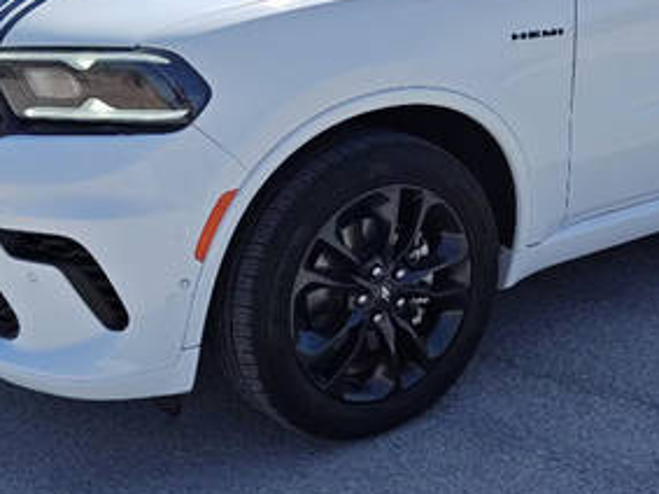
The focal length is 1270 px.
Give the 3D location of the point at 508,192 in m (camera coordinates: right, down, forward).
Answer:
(0.53, -0.16, 3.72)

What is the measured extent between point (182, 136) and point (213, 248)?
0.29m

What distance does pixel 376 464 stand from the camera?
3406 millimetres

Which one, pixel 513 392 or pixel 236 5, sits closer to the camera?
pixel 236 5

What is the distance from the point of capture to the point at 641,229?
408cm

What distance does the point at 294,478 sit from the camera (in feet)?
11.0

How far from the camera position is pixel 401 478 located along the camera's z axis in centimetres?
333

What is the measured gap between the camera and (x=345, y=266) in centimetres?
335

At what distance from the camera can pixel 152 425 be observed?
3.66 metres

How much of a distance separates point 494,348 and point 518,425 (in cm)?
56

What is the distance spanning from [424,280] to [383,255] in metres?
0.17

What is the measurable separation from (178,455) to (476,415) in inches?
33.2

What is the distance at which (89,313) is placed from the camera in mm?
3087

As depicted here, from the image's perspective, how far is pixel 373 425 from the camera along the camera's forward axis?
350 cm

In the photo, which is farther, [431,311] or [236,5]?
[431,311]

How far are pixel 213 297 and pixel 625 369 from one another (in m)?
1.43

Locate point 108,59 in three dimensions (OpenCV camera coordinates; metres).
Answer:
(-0.50, -0.43, 2.95)

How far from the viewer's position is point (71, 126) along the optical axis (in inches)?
118

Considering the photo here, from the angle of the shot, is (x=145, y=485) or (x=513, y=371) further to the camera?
(x=513, y=371)

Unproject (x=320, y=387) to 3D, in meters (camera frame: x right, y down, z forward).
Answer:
(-0.02, 0.37, 3.38)

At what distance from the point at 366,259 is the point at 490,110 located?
541 millimetres
